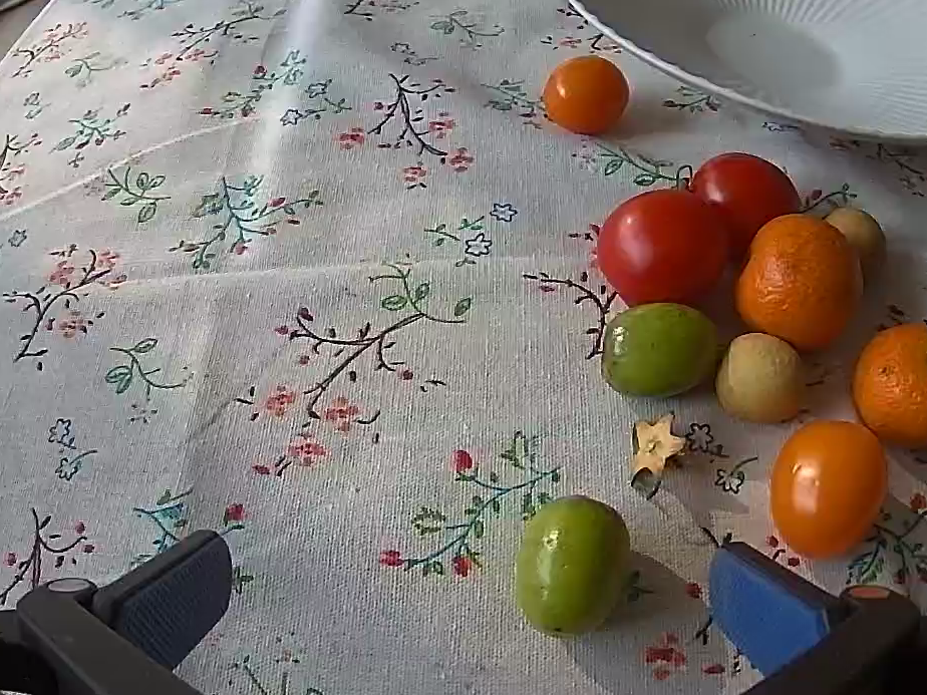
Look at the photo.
Is the lime more than 1 cm wide, edge to edge?
Answer:
yes
distance the longan seen at (760, 375) and the tangerine seen at (796, 283)
Answer:
2.8 cm
What's the 3D distance the cloth seen at (191, 288) to the lime seen at (570, 566)?
Answer:
15.8 cm
What depth does the camera see the tangerine at?
Answer:
19.4 cm
